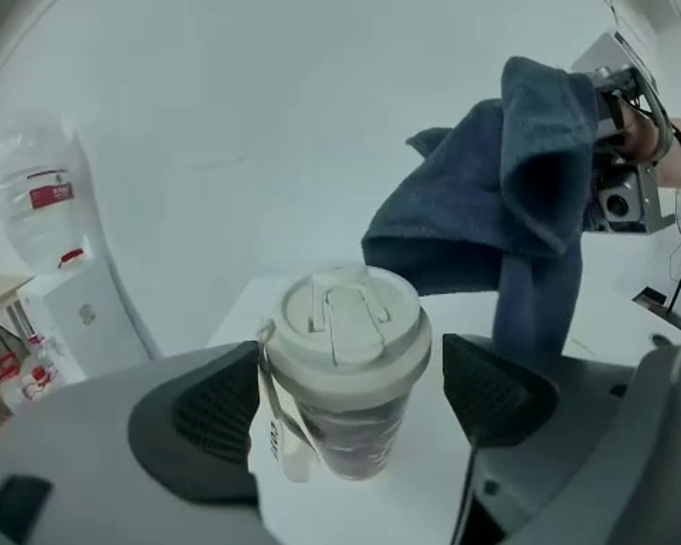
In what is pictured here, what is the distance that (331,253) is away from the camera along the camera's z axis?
1.925 ft

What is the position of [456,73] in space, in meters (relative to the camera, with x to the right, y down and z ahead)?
(0.307, -0.515, 0.369)

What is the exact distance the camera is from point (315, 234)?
1.850 ft

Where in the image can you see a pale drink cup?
(345, 369)

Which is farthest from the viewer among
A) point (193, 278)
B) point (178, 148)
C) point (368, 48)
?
point (193, 278)

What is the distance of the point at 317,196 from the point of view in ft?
1.703

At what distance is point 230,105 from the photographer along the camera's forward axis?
407 millimetres

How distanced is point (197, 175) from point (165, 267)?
1.080 ft

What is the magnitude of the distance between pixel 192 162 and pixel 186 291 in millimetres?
412

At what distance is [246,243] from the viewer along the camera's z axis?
57.0 centimetres

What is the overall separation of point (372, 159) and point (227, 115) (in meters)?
0.393

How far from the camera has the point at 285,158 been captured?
1.560 feet

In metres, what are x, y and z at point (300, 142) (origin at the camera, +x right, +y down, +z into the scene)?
(-0.103, -0.316, 0.459)

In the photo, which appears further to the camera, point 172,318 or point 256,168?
point 172,318

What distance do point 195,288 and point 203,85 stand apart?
60.2 centimetres

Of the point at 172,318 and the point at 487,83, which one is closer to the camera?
the point at 487,83

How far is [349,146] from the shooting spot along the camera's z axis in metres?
0.466

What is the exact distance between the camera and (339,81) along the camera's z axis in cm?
39.3
